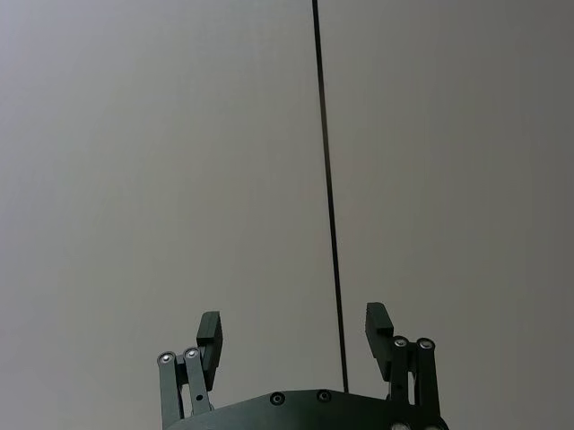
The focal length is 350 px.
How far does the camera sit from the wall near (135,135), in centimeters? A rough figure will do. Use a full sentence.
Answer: The wall near (135,135) sits 32 cm from the camera.
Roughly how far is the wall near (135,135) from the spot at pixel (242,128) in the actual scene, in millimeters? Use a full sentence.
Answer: The distance of the wall near (135,135) from the spot at pixel (242,128) is about 103 mm.
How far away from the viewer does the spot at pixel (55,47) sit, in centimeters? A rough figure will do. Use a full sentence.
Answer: The spot at pixel (55,47) has a depth from the camera of 33 cm.
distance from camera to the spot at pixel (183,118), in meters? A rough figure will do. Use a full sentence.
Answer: The spot at pixel (183,118) is at a depth of 0.31 m.
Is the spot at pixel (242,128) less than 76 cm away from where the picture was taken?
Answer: yes
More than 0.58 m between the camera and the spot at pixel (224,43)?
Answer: no
